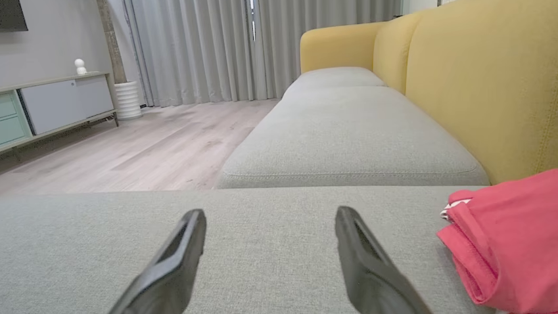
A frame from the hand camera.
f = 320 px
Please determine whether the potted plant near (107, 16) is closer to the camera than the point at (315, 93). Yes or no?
No.

